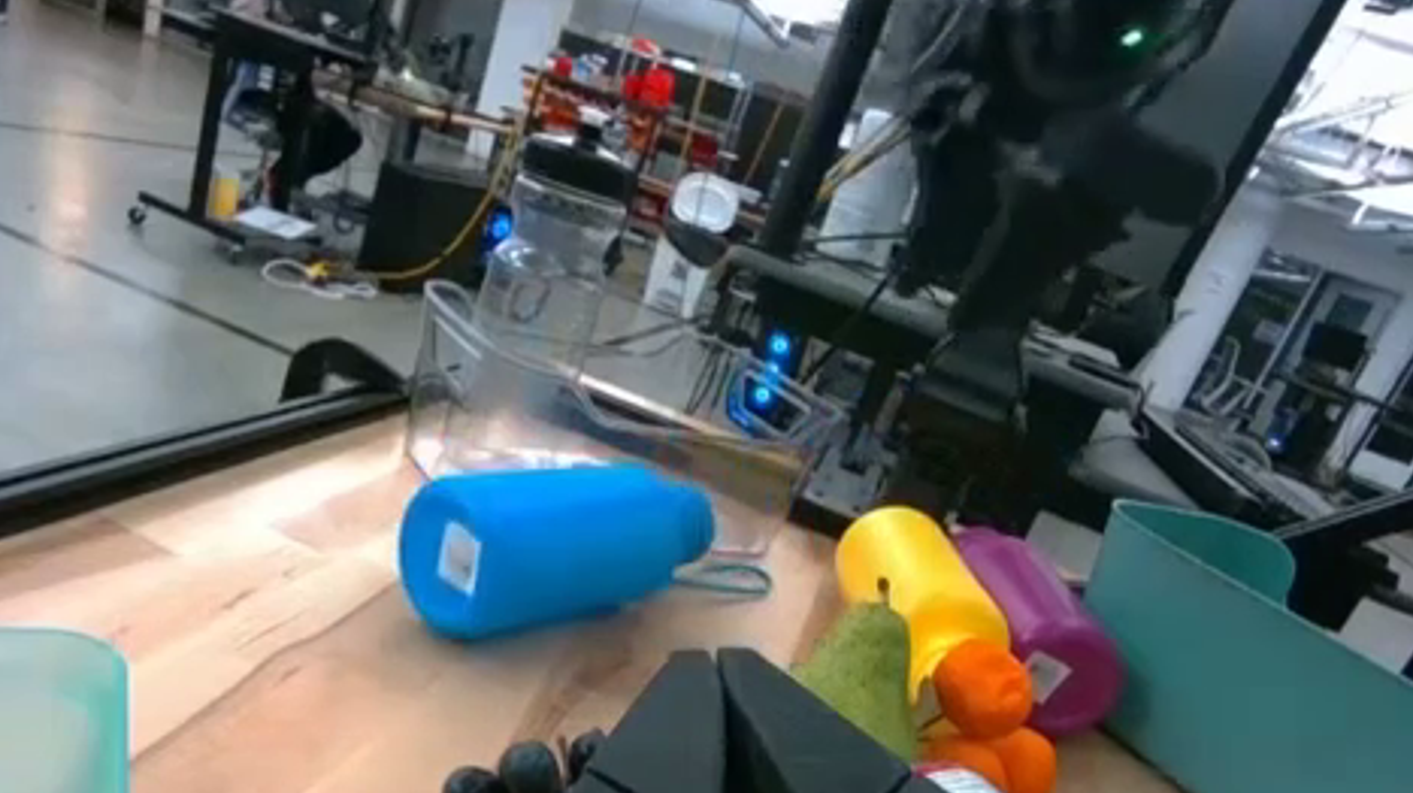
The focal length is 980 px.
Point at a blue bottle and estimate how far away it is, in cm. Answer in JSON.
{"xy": [537, 549], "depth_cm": 44.3}
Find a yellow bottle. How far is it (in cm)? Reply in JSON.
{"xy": [900, 555], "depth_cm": 54.8}
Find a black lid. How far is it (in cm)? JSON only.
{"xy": [564, 158], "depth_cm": 57.6}
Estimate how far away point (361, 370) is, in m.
0.671
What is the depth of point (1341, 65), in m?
4.508
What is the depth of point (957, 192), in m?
0.474
